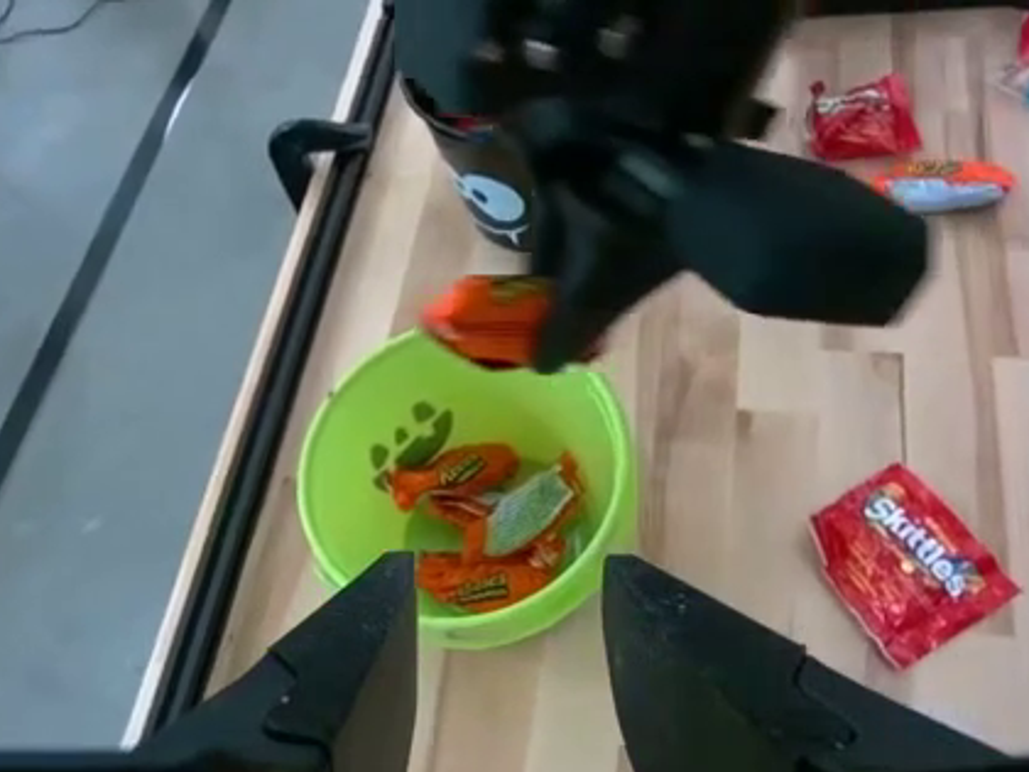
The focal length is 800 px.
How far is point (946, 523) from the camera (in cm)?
39.2
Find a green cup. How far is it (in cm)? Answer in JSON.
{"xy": [420, 403], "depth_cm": 41.9}
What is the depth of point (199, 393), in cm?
161.2
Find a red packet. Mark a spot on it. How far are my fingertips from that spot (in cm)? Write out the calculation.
Where the fingertips would meet: at (514, 587), depth ≈ 11.0 cm
Red packet: at (915, 577), depth ≈ 38.5 cm
Forward = object depth - fingertip depth = 38.5 - 11.0 = 27.5 cm
Right of the fingertips ≈ 22.2 cm
Down from the fingertips ≈ 4.4 cm
Total distance = √(forward² + right² + down²) = √(27.5² + 22.2² + 4.4²) = 35.6 cm
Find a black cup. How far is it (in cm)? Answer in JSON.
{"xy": [491, 175], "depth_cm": 46.2}
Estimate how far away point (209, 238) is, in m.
1.798
